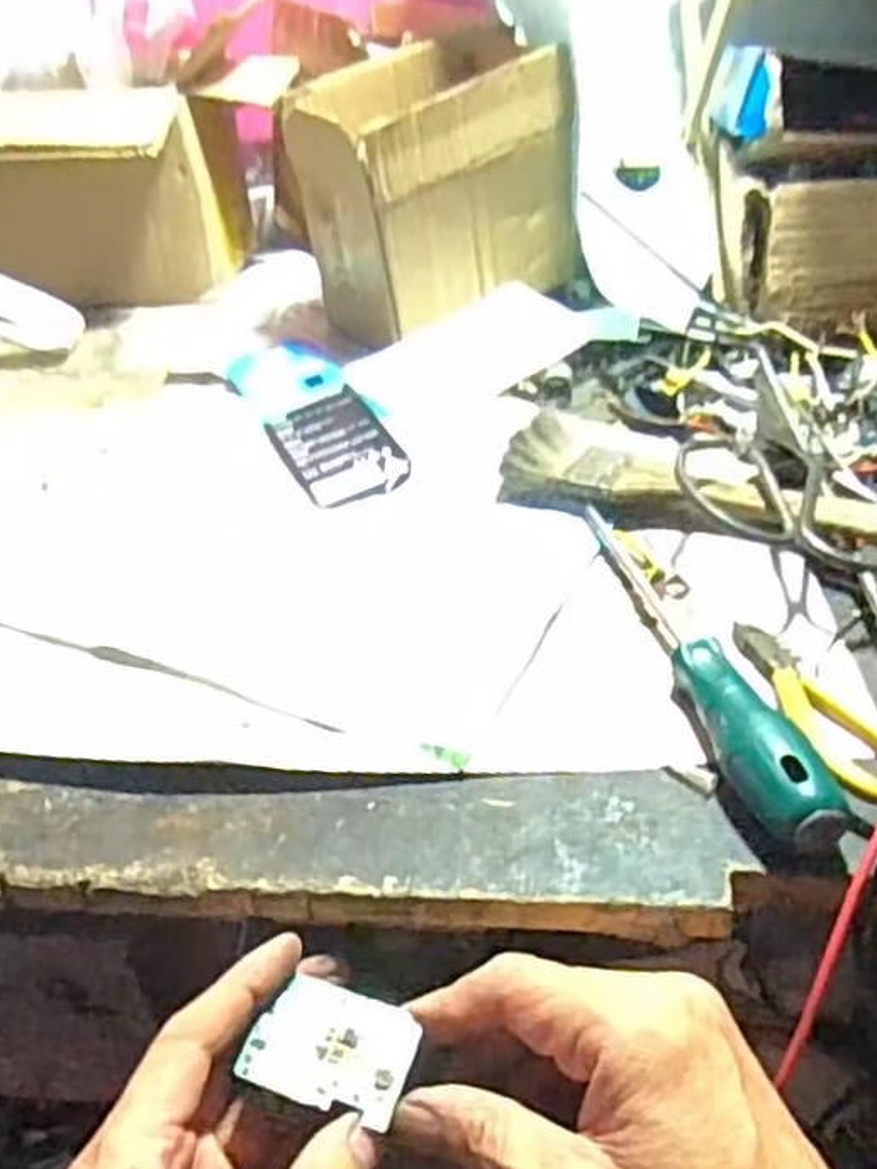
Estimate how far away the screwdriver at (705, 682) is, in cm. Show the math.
Opposite edges: (589, 506), (827, 853)
Real span across the line of sight ≈ 16.7 cm
Apparent span = √((827 - 589)² + (853 - 506)²) = 421 px
Focal length ≈ 1050 px
Depth = focal length · real span / apparent span = 1050 · 16.7 / 421 = 41.7 cm
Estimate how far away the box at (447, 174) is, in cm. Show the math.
Opposite edges: (403, 43), (402, 338)
Real span across the line of sight ≈ 18.1 cm
Apparent span = √((403 - 402)² + (338 - 43)²) = 295 px
Depth = focal length · real span / apparent span = 1050 · 18.1 / 295 = 64.4 cm
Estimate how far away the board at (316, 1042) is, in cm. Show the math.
Opposite edges: (252, 1024), (407, 1081)
Real span across the line of sight ≈ 5.1 cm
Apparent span = √((407 - 252)² + (1081 - 1024)²) = 165 px
Depth = focal length · real span / apparent span = 1050 · 5.1 / 165 = 32.5 cm
